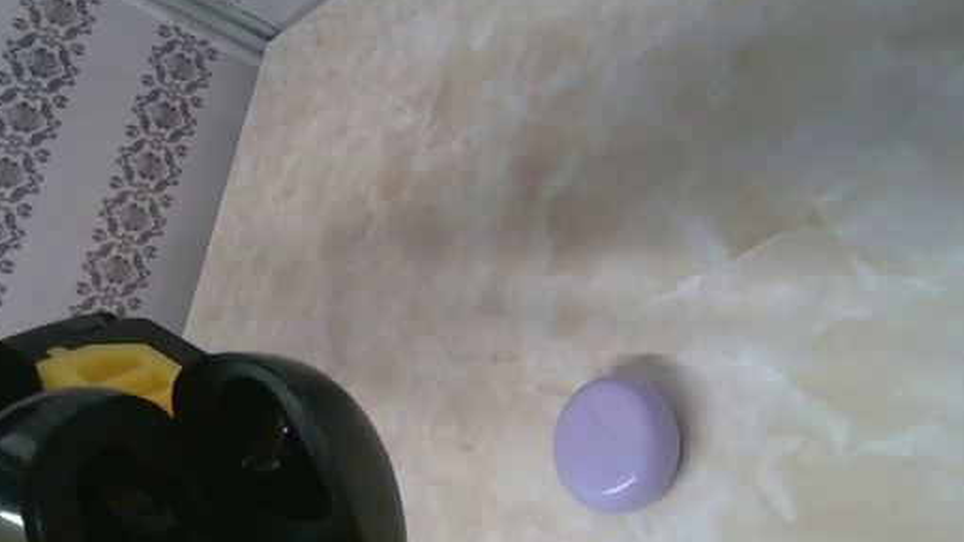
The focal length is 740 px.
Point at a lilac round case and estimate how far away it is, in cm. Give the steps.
Location: (619, 443)
Endpoints: (618, 372), (618, 512)
Span in the image = 512 - 372 = 140 px
Real span: about 5.0 cm
Depth = focal length * real span / span in the image = 740 * 5.0 / 140 = 26.4 cm
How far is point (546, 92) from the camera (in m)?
0.374
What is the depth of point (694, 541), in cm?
24.3
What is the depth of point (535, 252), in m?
0.349
